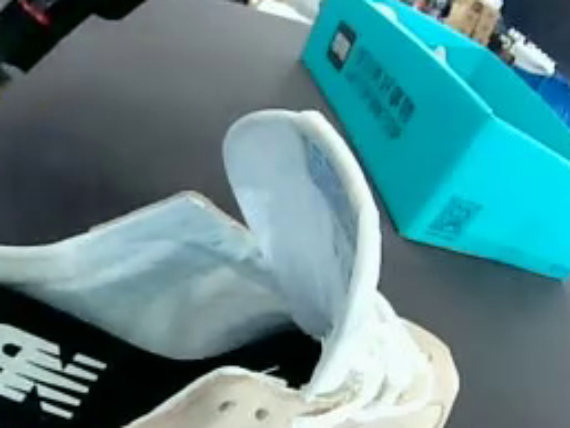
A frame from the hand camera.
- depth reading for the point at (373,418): 17 cm
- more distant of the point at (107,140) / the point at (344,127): the point at (344,127)
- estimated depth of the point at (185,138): 39 cm
